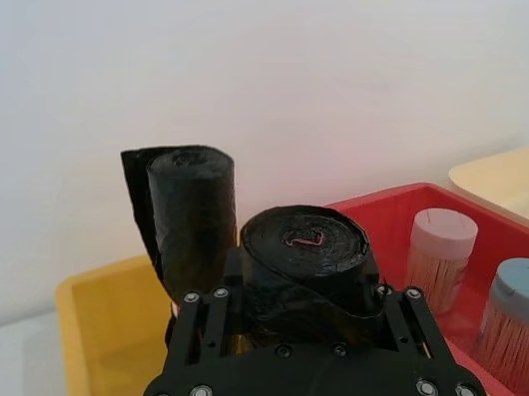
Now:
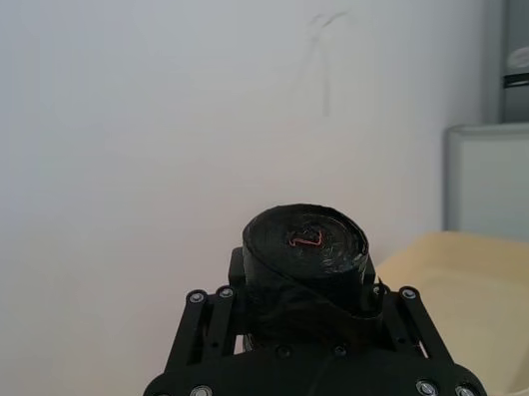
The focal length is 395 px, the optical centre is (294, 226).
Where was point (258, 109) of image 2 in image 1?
out of view
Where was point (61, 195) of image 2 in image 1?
out of view
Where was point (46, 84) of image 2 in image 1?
out of view
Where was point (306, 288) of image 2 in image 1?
moved
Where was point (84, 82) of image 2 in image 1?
out of view
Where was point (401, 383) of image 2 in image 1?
on the gripper
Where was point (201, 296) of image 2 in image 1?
on the gripper
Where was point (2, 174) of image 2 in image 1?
out of view
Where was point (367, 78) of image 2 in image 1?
out of view
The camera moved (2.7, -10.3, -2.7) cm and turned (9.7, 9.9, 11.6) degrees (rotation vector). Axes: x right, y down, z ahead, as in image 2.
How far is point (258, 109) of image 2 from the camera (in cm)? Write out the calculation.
Match in image 1: out of view, so can't triangulate
Depth ≈ 44.1 cm
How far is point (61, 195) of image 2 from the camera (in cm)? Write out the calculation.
Match in image 1: out of view, so can't triangulate
Depth ≈ 30.1 cm
